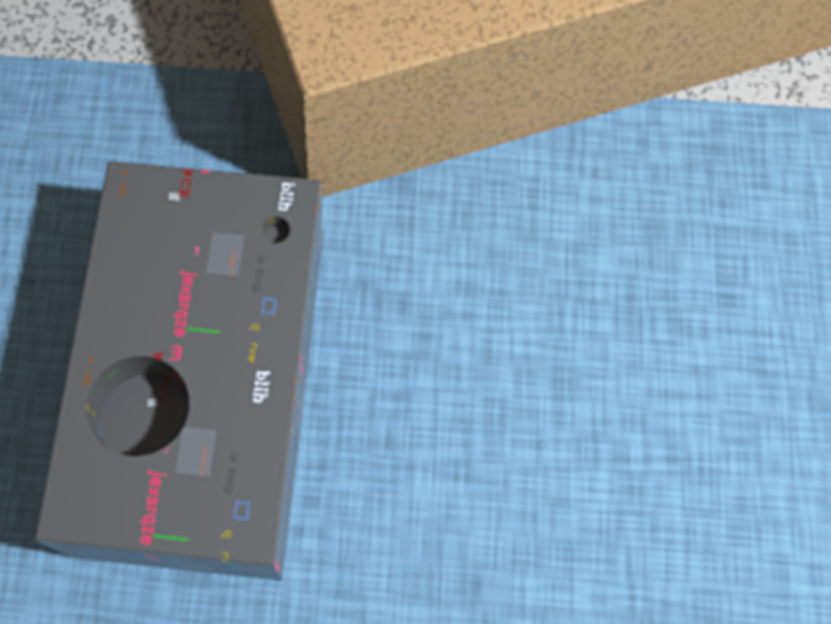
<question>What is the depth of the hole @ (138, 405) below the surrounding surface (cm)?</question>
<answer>1.6 cm</answer>
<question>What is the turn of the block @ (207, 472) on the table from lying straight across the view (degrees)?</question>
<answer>85 degrees</answer>
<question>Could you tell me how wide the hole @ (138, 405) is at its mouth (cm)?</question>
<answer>2.5 cm</answer>
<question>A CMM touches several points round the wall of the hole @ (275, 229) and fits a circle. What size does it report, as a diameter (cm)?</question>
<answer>0.8 cm</answer>
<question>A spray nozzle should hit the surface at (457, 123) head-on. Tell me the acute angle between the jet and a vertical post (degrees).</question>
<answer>90 degrees</answer>
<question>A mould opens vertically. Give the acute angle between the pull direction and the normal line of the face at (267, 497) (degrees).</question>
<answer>0 degrees</answer>
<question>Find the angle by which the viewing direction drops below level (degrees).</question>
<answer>70 degrees</answer>
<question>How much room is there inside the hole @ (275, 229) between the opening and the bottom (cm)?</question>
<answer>0.6 cm</answer>
